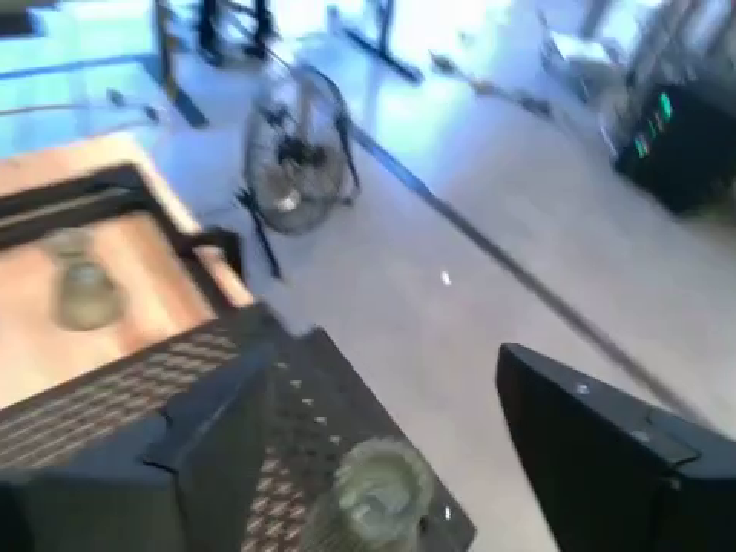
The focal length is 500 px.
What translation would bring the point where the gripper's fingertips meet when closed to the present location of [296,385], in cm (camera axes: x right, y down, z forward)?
(-5.3, 5.2, 21.1)

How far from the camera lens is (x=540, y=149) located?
256.1 cm

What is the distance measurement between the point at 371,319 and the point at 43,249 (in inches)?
45.61

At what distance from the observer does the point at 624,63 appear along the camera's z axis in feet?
10.57

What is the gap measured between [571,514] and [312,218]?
70.17 inches

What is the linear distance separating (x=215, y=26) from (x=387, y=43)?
0.99 meters

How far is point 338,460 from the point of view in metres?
0.29

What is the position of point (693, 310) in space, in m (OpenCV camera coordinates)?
(1.226, 0.131, 1.903)

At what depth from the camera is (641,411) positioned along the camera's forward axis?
7.4 centimetres

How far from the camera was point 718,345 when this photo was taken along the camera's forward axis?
179.7 cm

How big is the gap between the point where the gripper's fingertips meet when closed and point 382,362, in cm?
142.8

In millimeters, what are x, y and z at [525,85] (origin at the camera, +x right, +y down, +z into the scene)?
(955, -1162, 3057)

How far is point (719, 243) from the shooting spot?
2239mm

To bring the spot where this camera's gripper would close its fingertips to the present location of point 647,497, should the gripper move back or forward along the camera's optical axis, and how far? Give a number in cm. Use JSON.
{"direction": "back", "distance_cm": 4.6}

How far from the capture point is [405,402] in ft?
4.70

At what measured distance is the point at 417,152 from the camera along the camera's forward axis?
2.35 m

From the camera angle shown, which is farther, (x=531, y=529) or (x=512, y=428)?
(x=531, y=529)

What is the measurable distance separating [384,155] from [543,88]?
1413mm

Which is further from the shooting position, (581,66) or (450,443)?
(581,66)

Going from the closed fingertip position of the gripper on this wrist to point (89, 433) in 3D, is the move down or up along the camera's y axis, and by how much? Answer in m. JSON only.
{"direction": "down", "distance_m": 0.071}

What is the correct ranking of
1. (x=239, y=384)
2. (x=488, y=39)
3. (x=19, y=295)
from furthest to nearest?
(x=488, y=39)
(x=19, y=295)
(x=239, y=384)

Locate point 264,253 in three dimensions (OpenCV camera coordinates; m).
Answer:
(-0.367, -0.078, 1.747)

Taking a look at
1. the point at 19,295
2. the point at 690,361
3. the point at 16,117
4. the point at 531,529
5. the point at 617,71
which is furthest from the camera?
the point at 617,71

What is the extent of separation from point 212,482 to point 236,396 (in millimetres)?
14

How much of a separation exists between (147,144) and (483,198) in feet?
4.68

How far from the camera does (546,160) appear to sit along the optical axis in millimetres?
2486
